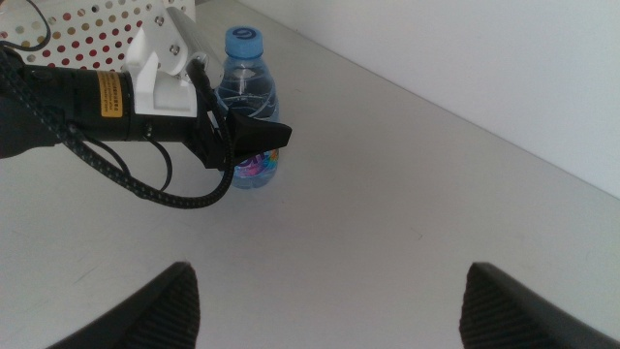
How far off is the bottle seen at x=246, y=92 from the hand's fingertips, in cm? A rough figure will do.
about 30 centimetres
